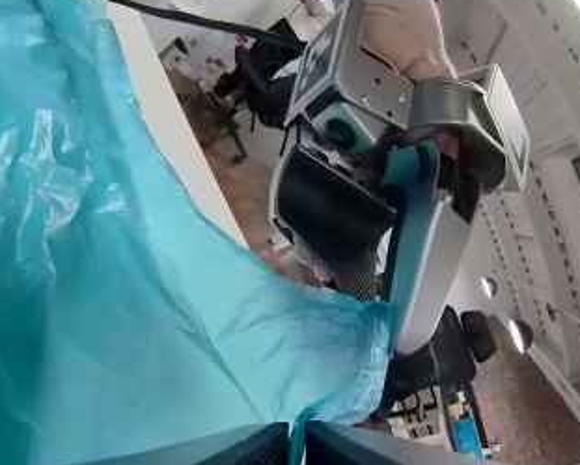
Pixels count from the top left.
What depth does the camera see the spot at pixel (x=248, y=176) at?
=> Approximately 2.4m
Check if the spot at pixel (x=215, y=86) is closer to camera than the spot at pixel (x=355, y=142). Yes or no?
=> No
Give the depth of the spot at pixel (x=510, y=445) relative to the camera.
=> Approximately 2.6m
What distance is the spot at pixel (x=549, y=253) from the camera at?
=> Approximately 3.1m
